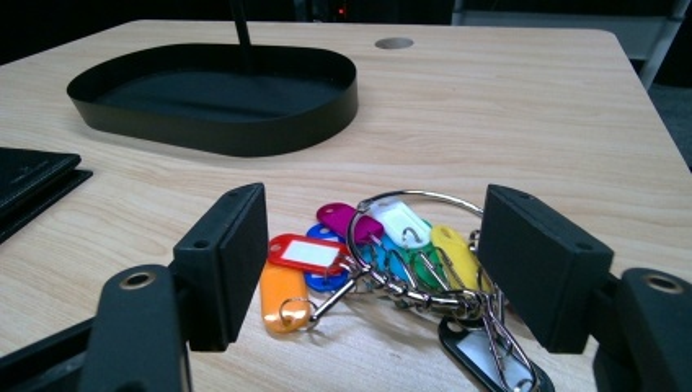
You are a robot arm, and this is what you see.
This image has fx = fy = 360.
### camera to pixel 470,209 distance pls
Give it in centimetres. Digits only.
20.7

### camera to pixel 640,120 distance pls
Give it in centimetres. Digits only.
26.9

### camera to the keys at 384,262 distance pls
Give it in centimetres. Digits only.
16.6

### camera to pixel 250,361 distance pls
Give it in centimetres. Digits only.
14.7

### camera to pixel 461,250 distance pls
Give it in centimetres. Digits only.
17.2

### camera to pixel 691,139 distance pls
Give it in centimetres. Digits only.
126.5

